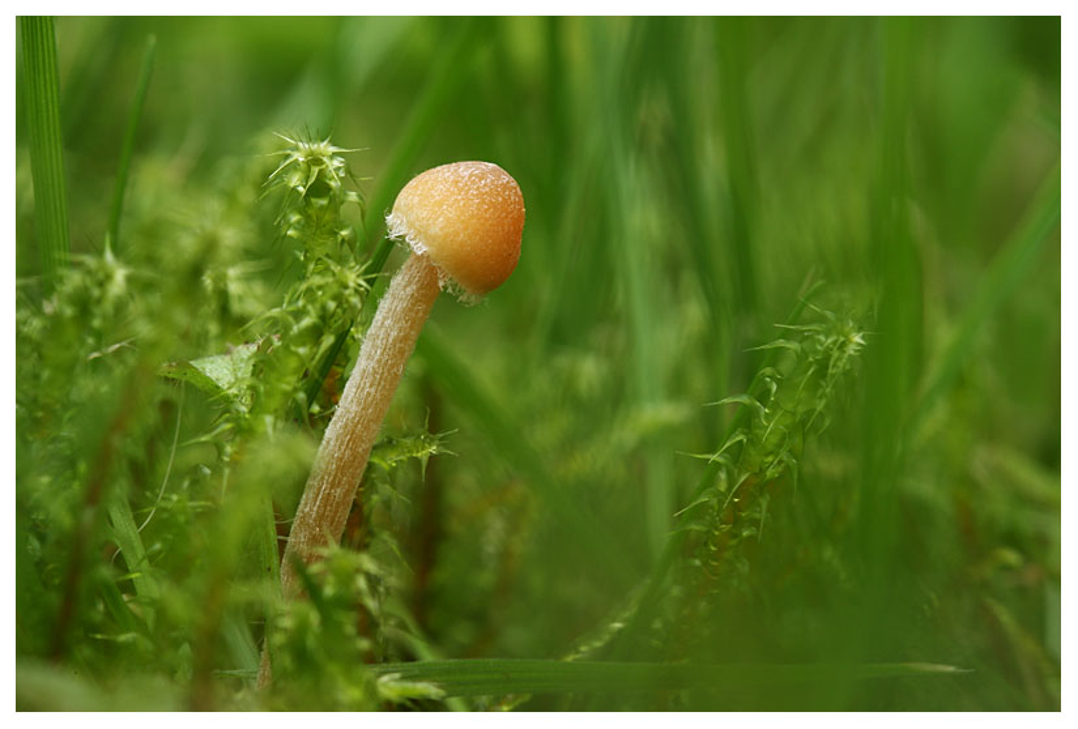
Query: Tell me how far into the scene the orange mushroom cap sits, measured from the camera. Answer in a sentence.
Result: From the lens, the orange mushroom cap is about 9.8 centimetres away.
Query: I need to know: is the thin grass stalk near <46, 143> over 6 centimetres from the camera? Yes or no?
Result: Yes
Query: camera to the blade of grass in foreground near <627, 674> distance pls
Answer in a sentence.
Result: By my estimate, the blade of grass in foreground near <627, 674> is 10.7 centimetres from the camera.
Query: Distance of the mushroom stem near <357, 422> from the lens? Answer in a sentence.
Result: The depth at the mushroom stem near <357, 422> is 10.3 centimetres.
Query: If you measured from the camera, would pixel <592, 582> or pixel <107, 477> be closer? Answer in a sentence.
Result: In the depth comparison of pixel <592, 582> and pixel <107, 477>, the closer one is pixel <107, 477>.
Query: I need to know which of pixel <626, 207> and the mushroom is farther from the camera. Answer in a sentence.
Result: Of pixel <626, 207> and the mushroom, the more distant from the viewpoint is pixel <626, 207>.
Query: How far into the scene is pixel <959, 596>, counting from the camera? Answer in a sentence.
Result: The depth of pixel <959, 596> is 14.1 centimetres.
